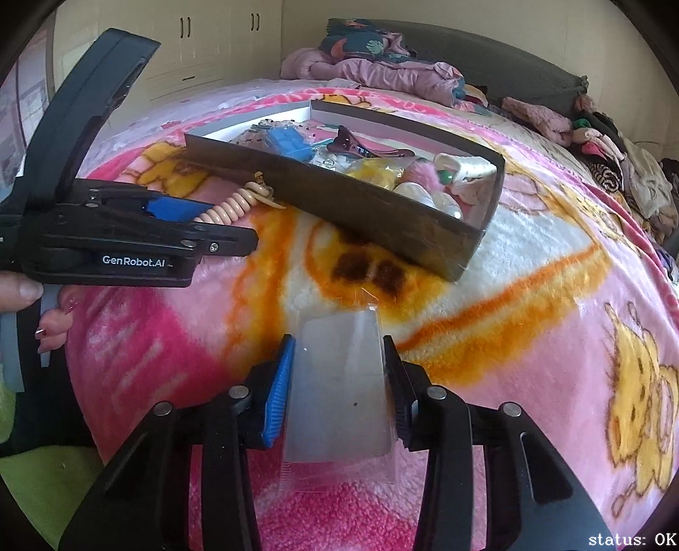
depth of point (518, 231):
19 centimetres
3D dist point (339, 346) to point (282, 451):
5 centimetres
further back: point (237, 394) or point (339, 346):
Point (339, 346)
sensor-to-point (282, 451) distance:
8 centimetres
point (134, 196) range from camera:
13 centimetres
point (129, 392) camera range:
9 centimetres
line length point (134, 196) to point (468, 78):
212 centimetres
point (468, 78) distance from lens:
129 centimetres
